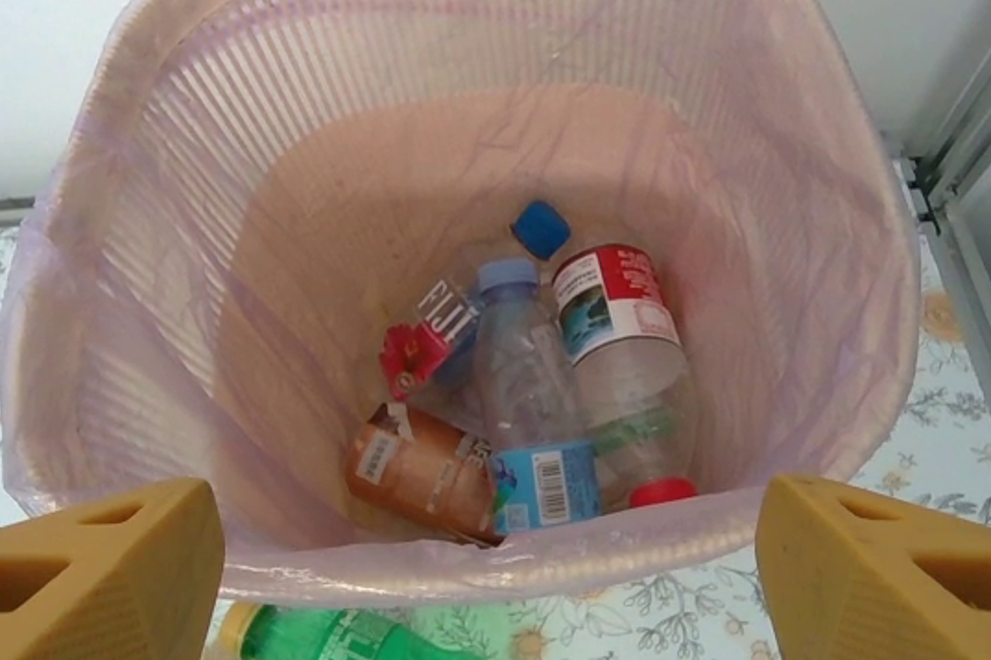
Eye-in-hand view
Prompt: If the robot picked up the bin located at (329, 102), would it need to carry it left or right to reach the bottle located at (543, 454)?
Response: Right

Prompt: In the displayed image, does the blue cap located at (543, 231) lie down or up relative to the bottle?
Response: Up

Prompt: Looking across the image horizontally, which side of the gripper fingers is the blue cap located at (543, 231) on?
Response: Right

